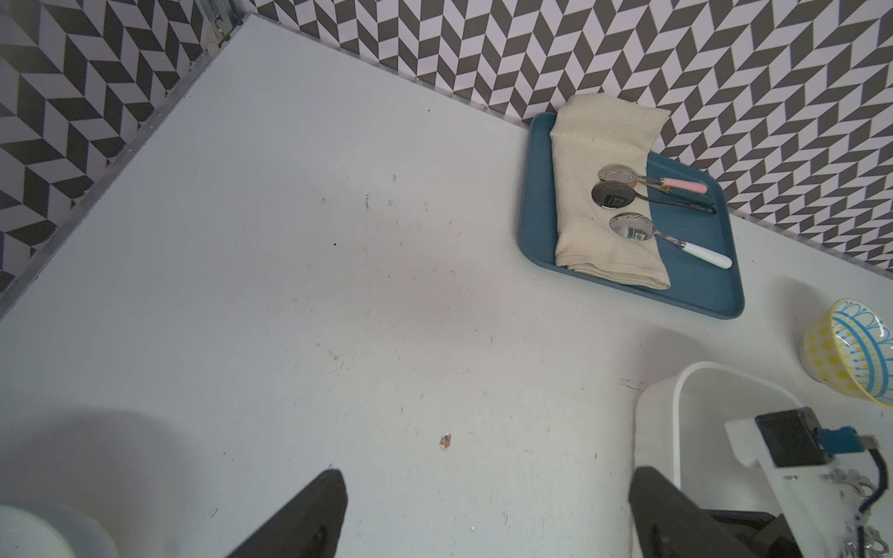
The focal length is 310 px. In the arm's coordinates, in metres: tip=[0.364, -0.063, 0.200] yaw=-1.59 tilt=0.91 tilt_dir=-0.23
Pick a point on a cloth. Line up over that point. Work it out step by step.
Cloth: at (606, 130)
Spot straight below the gripper: (402, 446)
Gap right in the image ~ 0.239 m
Gap up in the image ~ 0.355 m
Image right, in the arm's axes = (cos(yaw), sin(yaw)) = (cos(-1.59), sin(-1.59)) = (-0.019, -1.000)
Image up, in the arm's axes = (-sin(yaw), cos(yaw)) = (1.000, -0.019)
Move = gap right * image right + gap up * image up = 0.239 * (-0.019, -1.000) + 0.355 * (1.000, -0.019) = (0.350, -0.246) m
Target = tip + move = (0.364, -0.063) + (0.350, -0.246) = (0.714, -0.309) m
Distance to move = sqrt(0.350**2 + (-0.246)**2) = 0.428 m
Already lined up (within 0.02 m)? 0.428 >= 0.02, so no
